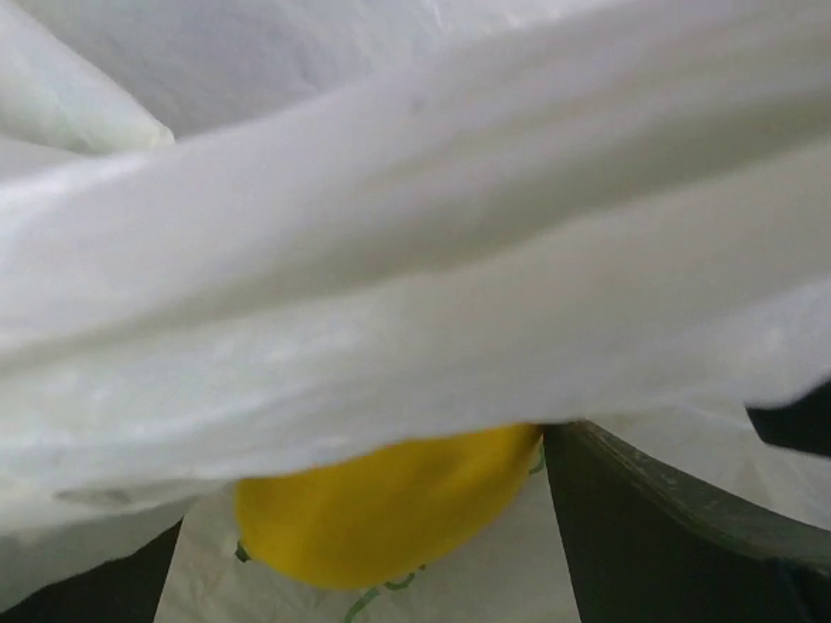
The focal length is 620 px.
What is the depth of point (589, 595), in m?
0.116
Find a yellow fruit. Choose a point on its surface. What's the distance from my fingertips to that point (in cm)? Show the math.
Where the fingertips would meet: at (370, 418), depth ≈ 14.9 cm
Yellow fruit: at (345, 523), depth ≈ 12.6 cm
Ahead = object depth − fingertip depth = 12.6 − 14.9 = -2.3 cm
Right of the fingertips ≈ -0.4 cm
Down from the fingertips ≈ 1.9 cm
Total distance = √(ahead² + right² + down²) = √((-2.3)² + (-0.4)² + 1.9²) = 3.0 cm
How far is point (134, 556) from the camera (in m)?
0.113
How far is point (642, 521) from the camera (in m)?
0.091
